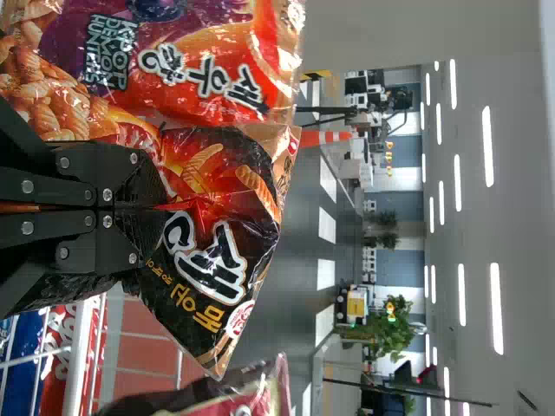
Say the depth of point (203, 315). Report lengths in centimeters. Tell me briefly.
The distance between the lens and point (203, 315) is 15.9 cm.
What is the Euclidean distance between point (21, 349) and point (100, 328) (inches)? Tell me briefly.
Going straight from point (21, 349) to point (100, 328) covers 2.2 in.
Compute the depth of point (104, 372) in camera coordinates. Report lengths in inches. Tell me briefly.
Seen from the camera, point (104, 372) lies at a depth of 11.7 in.
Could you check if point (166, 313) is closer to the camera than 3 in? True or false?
False.
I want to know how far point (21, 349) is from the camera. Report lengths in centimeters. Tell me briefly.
Point (21, 349) sits 25.4 cm from the camera.
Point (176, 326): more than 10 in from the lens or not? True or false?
False.
